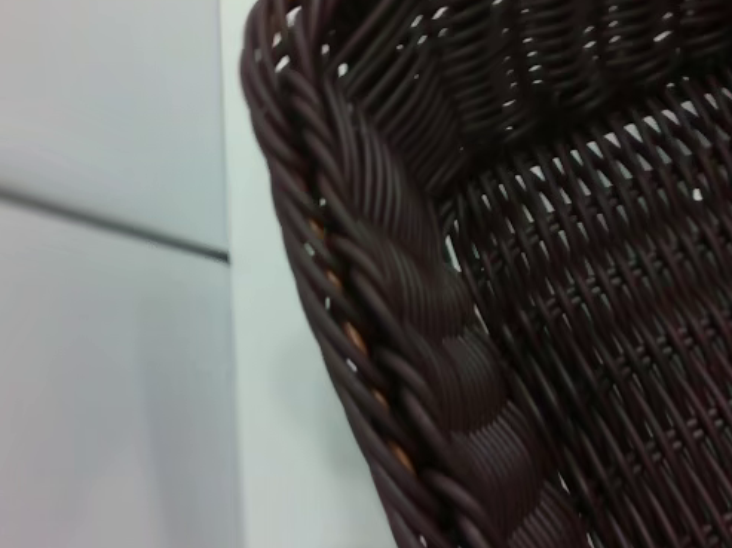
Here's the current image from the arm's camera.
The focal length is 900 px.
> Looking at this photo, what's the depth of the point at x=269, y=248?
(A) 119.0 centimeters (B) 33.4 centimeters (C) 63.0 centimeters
(B) 33.4 centimeters
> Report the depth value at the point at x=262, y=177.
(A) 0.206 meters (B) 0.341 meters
(B) 0.341 meters
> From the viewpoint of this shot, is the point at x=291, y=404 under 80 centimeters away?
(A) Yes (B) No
(A) Yes
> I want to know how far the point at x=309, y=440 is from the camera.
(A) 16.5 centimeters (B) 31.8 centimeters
(B) 31.8 centimeters
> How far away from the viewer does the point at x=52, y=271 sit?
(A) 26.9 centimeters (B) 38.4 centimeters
(A) 26.9 centimeters
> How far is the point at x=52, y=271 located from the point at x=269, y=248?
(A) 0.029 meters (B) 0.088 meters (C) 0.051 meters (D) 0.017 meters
(B) 0.088 meters
